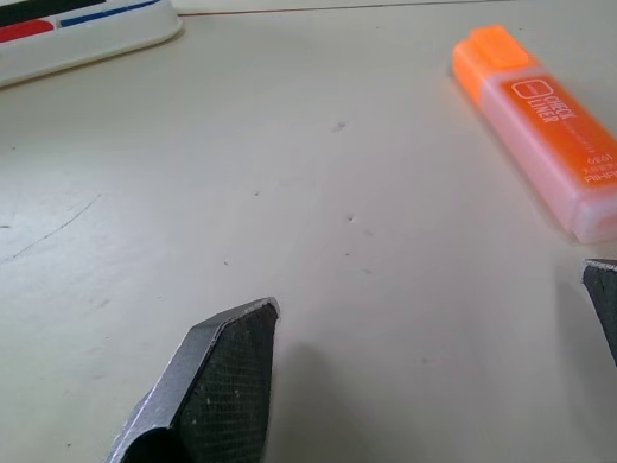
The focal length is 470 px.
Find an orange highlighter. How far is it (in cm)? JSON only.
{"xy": [602, 195], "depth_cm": 11.4}
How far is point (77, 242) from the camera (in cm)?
13.9
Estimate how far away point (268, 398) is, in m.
0.10
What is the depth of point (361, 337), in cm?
11.1
